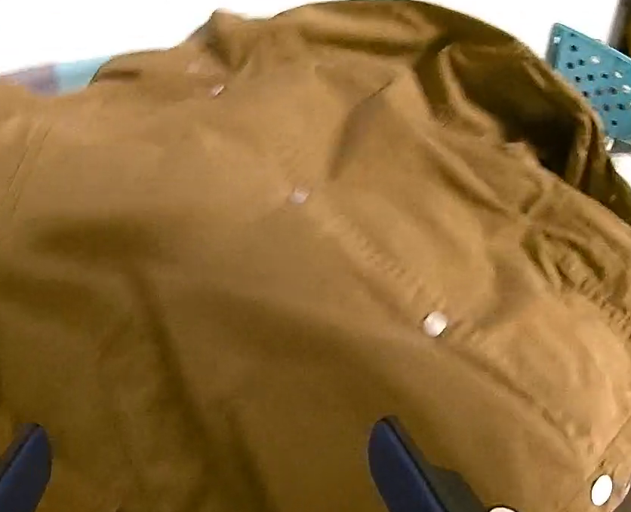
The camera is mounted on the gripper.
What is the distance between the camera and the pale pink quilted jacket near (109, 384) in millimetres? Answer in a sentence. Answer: I can't tell, because I don't see any pale pink quilted jacket.
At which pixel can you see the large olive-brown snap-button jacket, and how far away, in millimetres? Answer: (175, 297), 232 mm
